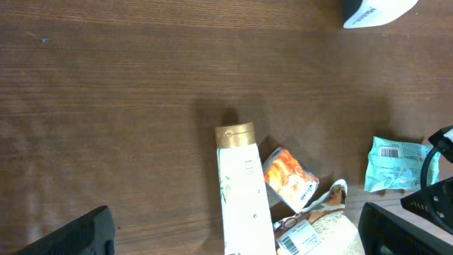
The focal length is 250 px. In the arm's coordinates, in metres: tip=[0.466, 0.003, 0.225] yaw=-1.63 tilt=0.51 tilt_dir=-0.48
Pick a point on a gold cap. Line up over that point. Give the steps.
Gold cap: at (234, 136)
Spot straight below the gripper: (197, 156)
Error right in the image ≈ 0.040 m
Error up in the image ≈ 0.026 m
Image right, in the arm's axes = (cos(yaw), sin(yaw)) = (cos(-1.63), sin(-1.63)) = (-0.059, -0.998)
Image up, in the arm's axes = (-sin(yaw), cos(yaw)) = (0.998, -0.059)
Move = error right × image right + error up × image up = 0.040 × (-0.059, -0.998) + 0.026 × (0.998, -0.059) = (0.024, -0.041) m
Goal = tip + move = (0.466, 0.003) + (0.024, -0.041) = (0.490, -0.038) m
Length of the move = √(0.024² + (-0.041)²) = 0.048 m
Lined up already (within 0.02 m)? 0.048 ≥ 0.02, so no
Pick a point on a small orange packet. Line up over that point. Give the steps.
Small orange packet: at (294, 183)
Spot straight below the gripper: (197, 156)
Error right in the image ≈ 0.123 m
Error up in the image ≈ -0.036 m
Image right, in the arm's axes = (cos(yaw), sin(yaw)) = (cos(-1.63), sin(-1.63)) = (-0.059, -0.998)
Image up, in the arm's axes = (-sin(yaw), cos(yaw)) = (0.998, -0.059)
Move = error right × image right + error up × image up = 0.123 × (-0.059, -0.998) + (-0.036) × (0.998, -0.059) = (-0.043, -0.121) m
Goal = tip + move = (0.466, 0.003) + (-0.043, -0.121) = (0.423, -0.118) m
Length of the move = √((-0.043)² + (-0.121)²) = 0.128 m
Lined up already (within 0.02 m)? 0.128 ≥ 0.02, so no
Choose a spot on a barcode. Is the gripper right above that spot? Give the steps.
Barcode: at (287, 243)
Spot straight below the gripper: (197, 156)
Error right in the image ≈ 0.114 m
Error up in the image ≈ -0.112 m
Image right, in the arm's axes = (cos(yaw), sin(yaw)) = (cos(-1.63), sin(-1.63)) = (-0.059, -0.998)
Image up, in the arm's axes = (-sin(yaw), cos(yaw)) = (0.998, -0.059)
Move = error right × image right + error up × image up = 0.114 × (-0.059, -0.998) + (-0.112) × (0.998, -0.059) = (-0.119, -0.107) m
Goal = tip + move = (0.466, 0.003) + (-0.119, -0.107) = (0.347, -0.104) m
Length of the move = √((-0.119)² + (-0.107)²) = 0.160 m
Lined up (within 0.02 m)? 0.160 ≥ 0.02, so no
